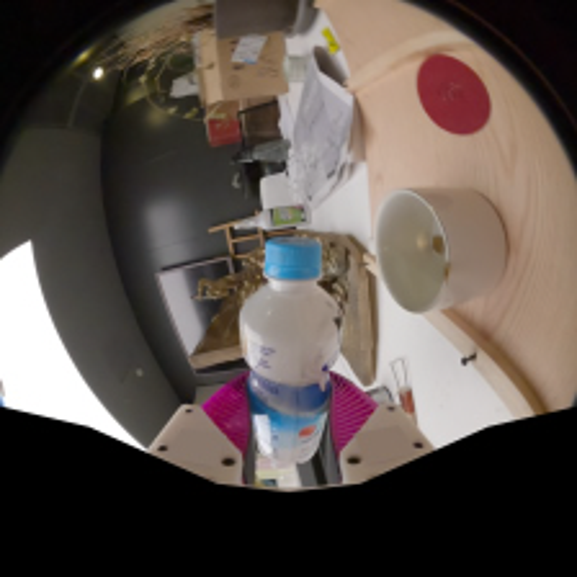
(1) From which side should air be blown at the white cup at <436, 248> to move it away from the photo's middle, left or right?
a) left
b) right
Solution: a) left
(2) With only the camera's flash lighting them and equally reflective surfaces, which should I tell someone will look dimmer, the white cup or the light blue cap at <287, 256>?
a) the white cup
b) the light blue cap
Solution: a) the white cup
(3) Would a hand coming straight in from the left edge of the frame pass the light blue cap at <287, 256>'s horizontal position before reaching the white cup's?
a) yes
b) no
Solution: a) yes
(4) Which of the white cup or the light blue cap at <287, 256> would a ball rolled straight from the camera at constant speed take longer to hit, if aimed at each in turn?
a) the light blue cap
b) the white cup
Solution: b) the white cup
